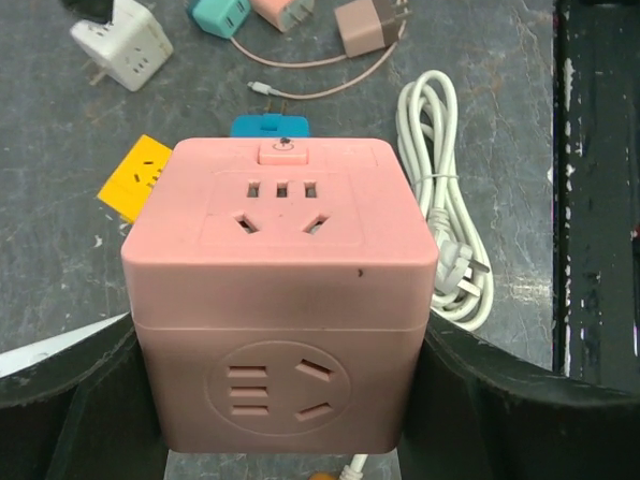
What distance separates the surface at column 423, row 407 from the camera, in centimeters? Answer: Approximately 10.0 centimeters
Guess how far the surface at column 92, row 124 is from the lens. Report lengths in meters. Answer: Approximately 0.421 meters
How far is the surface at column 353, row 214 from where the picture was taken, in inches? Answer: Approximately 3.7 inches
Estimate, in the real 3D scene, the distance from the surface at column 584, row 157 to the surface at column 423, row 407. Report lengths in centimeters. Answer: Approximately 30.9 centimeters
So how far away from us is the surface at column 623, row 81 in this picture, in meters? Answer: Approximately 0.356 meters
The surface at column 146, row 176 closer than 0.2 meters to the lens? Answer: No
